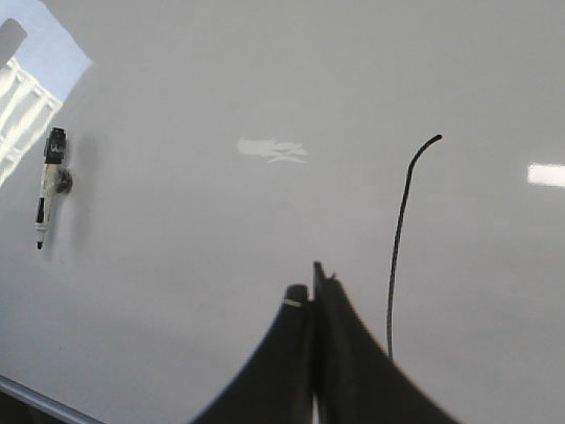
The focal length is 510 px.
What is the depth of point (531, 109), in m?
0.39
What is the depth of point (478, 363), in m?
0.40
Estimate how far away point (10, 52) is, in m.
0.66
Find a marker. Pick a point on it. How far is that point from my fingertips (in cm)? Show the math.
Where the fingertips would meet: pixel (319, 322), depth ≈ 11.7 cm
Marker: pixel (55, 143), depth ≈ 58.7 cm
Forward = object depth - fingertip depth = 58.7 - 11.7 = 47.0 cm
Right of the fingertips ≈ -28.7 cm
Down from the fingertips ≈ -7.5 cm
Total distance = √(forward² + right² + down²) = √(47.0² + (-28.7)² + (-7.5)²) = 55.6 cm
